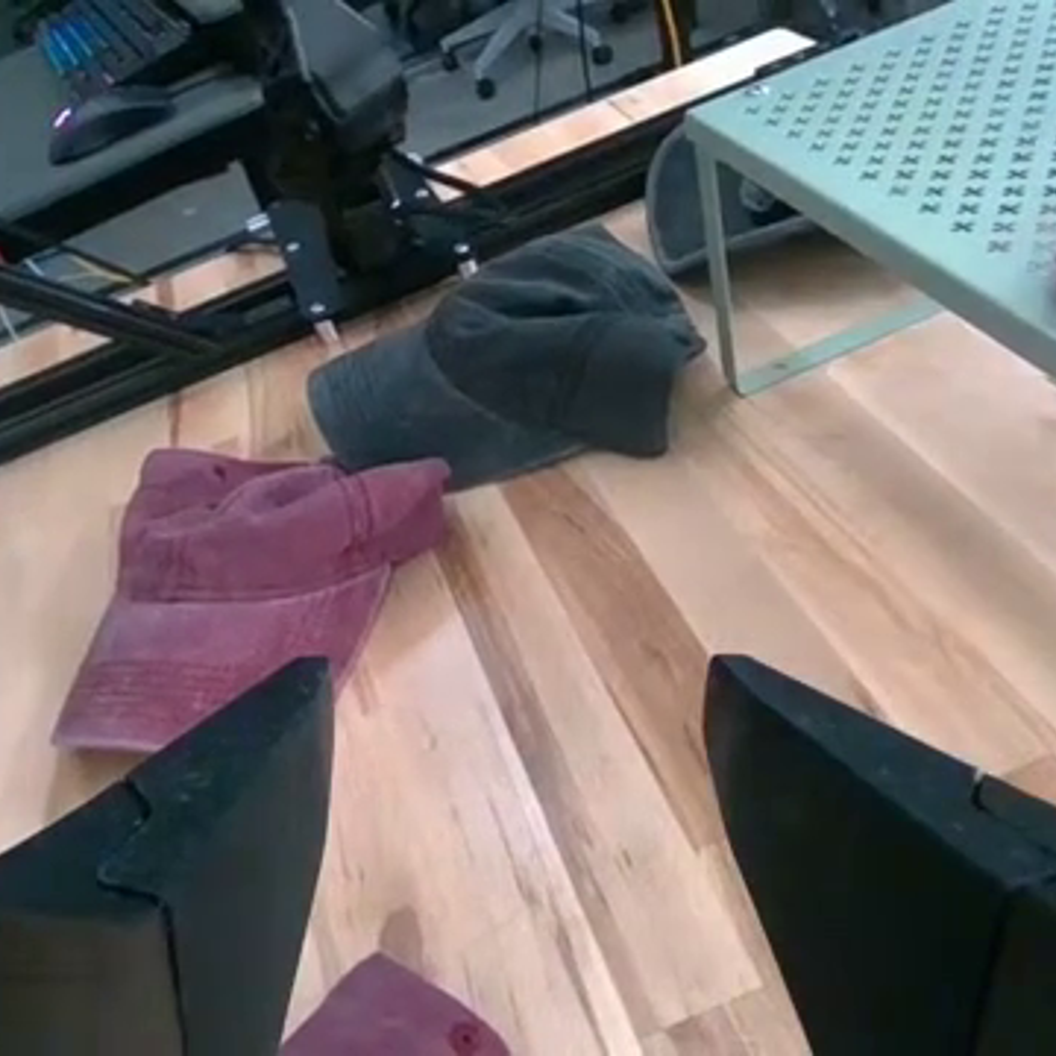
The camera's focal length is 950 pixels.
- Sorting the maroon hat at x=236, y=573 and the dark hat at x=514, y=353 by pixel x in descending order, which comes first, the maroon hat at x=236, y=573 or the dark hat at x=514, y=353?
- The dark hat.
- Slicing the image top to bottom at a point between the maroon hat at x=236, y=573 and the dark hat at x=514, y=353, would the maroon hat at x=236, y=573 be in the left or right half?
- Left.
